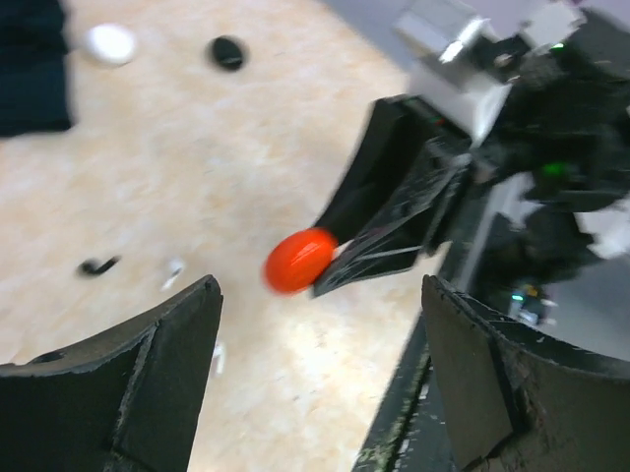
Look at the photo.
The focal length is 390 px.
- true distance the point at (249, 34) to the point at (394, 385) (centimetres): 51
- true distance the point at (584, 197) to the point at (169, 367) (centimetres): 30
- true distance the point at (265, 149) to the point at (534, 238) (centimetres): 35
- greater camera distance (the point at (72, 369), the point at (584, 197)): point at (584, 197)
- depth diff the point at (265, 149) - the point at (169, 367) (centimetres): 38
